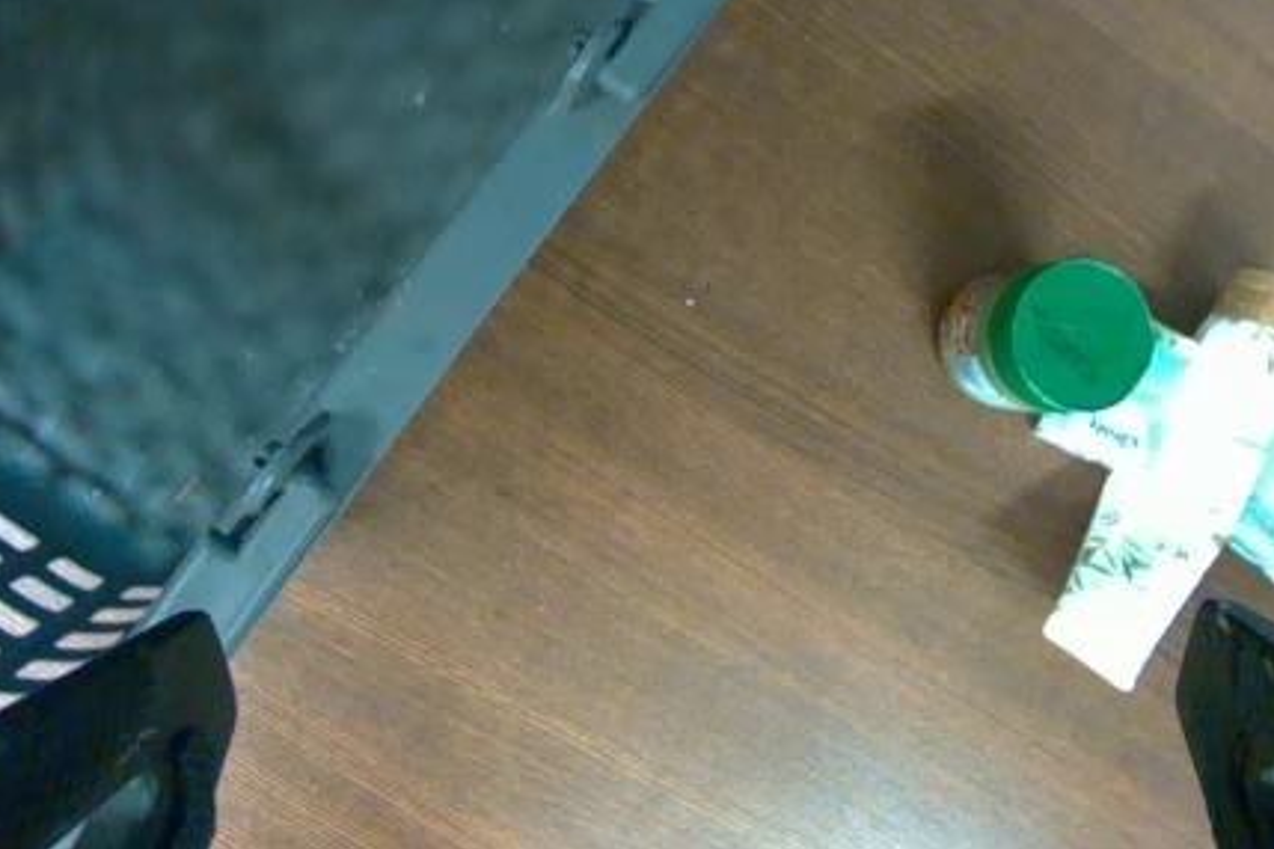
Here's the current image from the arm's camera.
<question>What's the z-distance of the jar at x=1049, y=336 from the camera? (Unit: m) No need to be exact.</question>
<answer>~0.41 meters</answer>
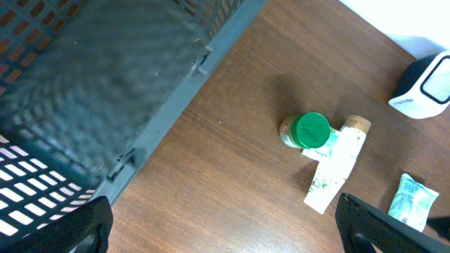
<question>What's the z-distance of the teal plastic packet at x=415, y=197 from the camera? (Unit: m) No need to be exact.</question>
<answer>~0.51 meters</answer>
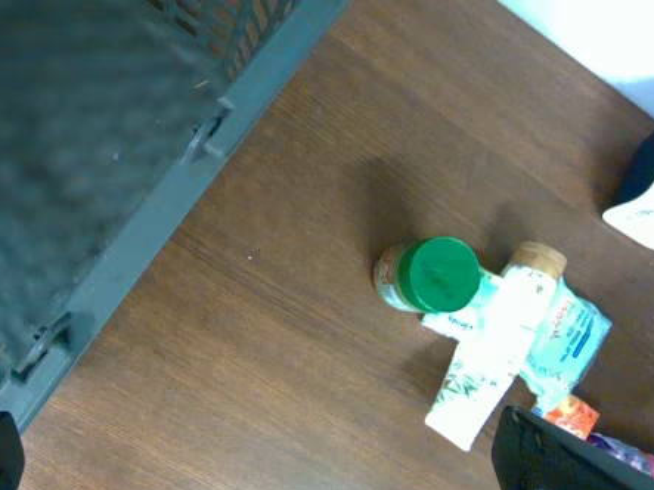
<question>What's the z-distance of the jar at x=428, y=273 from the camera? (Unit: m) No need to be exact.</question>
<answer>~0.41 meters</answer>
